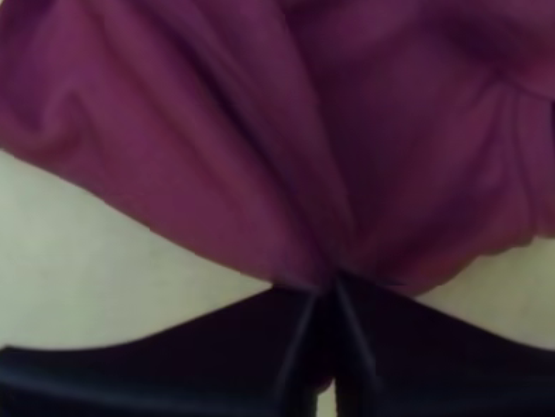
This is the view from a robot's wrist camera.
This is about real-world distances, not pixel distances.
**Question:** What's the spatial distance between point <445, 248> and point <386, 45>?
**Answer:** about 0.071 m

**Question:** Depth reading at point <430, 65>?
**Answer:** about 0.154 m

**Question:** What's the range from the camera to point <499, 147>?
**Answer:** about 0.147 m

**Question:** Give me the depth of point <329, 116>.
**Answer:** about 0.161 m

